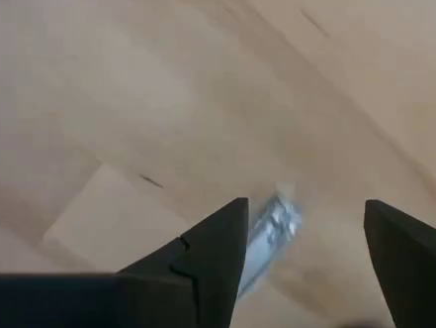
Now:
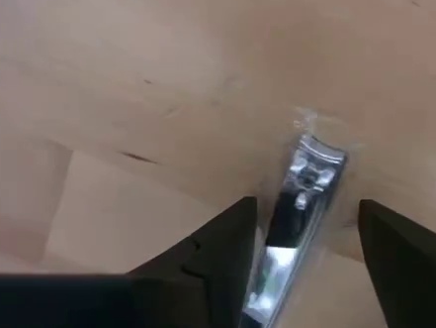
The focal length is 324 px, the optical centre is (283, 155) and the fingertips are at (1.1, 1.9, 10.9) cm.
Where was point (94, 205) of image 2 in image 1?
[100, 207]
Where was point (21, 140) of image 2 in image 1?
[65, 146]
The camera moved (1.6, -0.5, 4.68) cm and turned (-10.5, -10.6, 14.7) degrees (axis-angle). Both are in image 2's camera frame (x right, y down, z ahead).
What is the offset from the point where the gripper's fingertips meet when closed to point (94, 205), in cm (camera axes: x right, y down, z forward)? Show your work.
In image 1: (100, 207)
Lens distortion: small
Corrected for the turn = (100, 207) rotated by (10.5, 10.6, -14.7) degrees = (185, 179)
Disparity in x = 185 - 94 = 91 px
Pixels from centre = 185 - 283 = -98 px
Depth = (focal length * move right - pixels from centre * move ahead) / disparity = (324 * 1.6 - (-98) * 4.68) / 91 = (518.4 - (-458.64)) / 91 = 977.04 / 91 = 10.7 cm
Right of the camera = (x - centre x) * depth / focal length = (94 - 283) * 10.7 / 324 = -6.2 cm
Down from the camera = (y - centre y) * depth / focal length = (205 - 155) * 10.7 / 324 = 1.7 cm
Offset = (right, down, depth) - fingertips = (-6.2, 1.7, 10.7) - (1.1, 1.9, 10.9) = (-7.3, -0.2, -0.2) cm
Would closing now pinch that exact spot? no
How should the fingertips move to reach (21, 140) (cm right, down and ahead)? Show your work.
In image 1: (65, 146)
Lens distortion: small
Corrected for the turn = (65, 146) rotated by (10.5, 10.6, -14.7) degrees = (139, 134)
Disparity in x = 139 - 21 = 118 px
Pixels from centre = 139 - 283 = -144 px
Depth = (focal length * move right - pixels from centre * move ahead) / disparity = (324 * 1.6 - (-144) * 4.68) / 118 = (518.4 - (-673.92)) / 118 = 1192.32 / 118 = 10.1 cm
Right of the camera = (x - centre x) * depth / focal length = (21 - 283) * 10.1 / 324 = -8.2 cm
Down from the camera = (y - centre y) * depth / focal length = (140 - 155) * 10.1 / 324 = -0.5 cm
Offset = (right, down, depth) - fingertips = (-8.2, -0.5, 10.1) - (1.1, 1.9, 10.9) = (-9.3, -2.4, -0.8) cm
Would closing now pinch that exact spot? no
